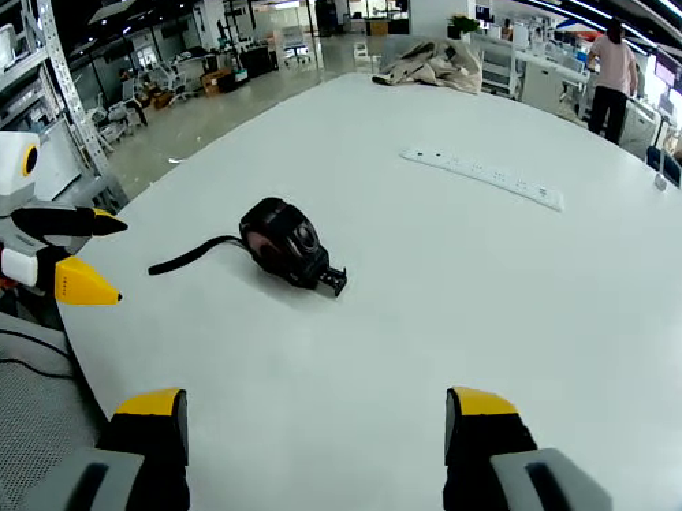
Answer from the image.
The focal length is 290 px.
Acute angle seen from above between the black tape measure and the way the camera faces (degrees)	84 degrees
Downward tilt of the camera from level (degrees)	48 degrees
